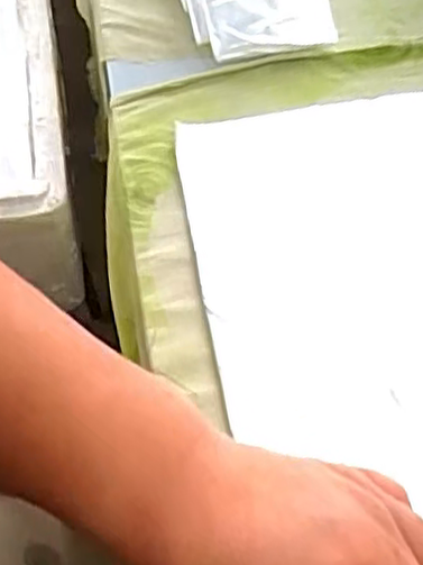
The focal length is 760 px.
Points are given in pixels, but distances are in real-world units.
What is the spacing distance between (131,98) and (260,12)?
10.5 cm

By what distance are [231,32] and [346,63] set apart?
81mm

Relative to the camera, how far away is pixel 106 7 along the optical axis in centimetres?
54.1

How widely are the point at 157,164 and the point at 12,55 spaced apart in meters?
0.19

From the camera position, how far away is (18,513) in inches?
18.48

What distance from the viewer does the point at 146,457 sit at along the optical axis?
0.992ft

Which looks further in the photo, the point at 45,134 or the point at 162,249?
the point at 45,134

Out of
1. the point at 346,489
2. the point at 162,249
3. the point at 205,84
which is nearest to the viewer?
the point at 346,489

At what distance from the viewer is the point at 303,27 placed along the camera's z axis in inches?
19.77

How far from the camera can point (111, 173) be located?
0.48m

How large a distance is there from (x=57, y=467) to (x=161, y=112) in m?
0.25

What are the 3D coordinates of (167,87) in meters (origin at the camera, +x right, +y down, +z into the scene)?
(-0.029, -0.129, 0.493)

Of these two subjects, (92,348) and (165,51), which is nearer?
(92,348)

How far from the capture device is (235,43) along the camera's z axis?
19.60 inches

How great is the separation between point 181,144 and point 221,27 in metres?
0.10

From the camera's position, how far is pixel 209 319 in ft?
1.33

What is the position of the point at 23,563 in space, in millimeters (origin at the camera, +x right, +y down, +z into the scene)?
(-105, 154, 446)

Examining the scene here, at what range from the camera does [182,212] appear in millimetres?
444

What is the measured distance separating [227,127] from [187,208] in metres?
0.07

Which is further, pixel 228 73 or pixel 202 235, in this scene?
pixel 228 73

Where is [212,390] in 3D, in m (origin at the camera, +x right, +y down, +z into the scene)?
(0.001, 0.053, 0.394)

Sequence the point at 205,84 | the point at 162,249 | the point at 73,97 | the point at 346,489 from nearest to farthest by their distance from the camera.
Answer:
the point at 346,489
the point at 162,249
the point at 205,84
the point at 73,97

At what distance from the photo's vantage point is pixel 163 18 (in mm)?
530
